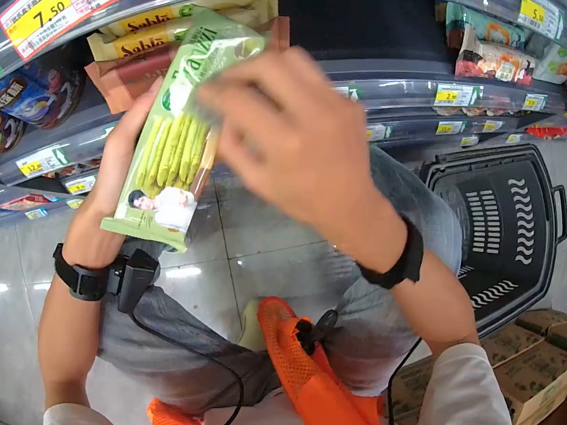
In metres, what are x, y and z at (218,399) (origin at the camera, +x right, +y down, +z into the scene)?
(-0.092, 0.297, 0.380)

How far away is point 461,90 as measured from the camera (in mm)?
345

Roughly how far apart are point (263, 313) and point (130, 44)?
491 millimetres

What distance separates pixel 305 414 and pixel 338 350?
147 mm

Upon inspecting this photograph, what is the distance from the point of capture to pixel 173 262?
75.3cm

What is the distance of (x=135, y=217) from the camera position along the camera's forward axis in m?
0.200

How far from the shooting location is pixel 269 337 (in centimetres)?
45.6

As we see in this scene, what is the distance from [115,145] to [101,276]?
12.7 centimetres

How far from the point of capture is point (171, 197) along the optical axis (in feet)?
0.678

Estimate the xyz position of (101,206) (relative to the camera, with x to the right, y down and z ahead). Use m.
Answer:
(-0.142, -0.005, 0.194)

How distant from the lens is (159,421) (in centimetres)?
30.3

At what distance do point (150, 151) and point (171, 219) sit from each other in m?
0.055

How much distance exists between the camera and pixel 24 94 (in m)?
0.190

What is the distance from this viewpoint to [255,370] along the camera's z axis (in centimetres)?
44.4

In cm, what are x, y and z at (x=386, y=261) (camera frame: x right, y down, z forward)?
(8.6, 4.0, 22.7)

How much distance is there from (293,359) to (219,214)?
1.600 ft

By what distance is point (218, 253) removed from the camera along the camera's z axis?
2.561 ft

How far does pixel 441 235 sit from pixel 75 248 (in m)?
0.378
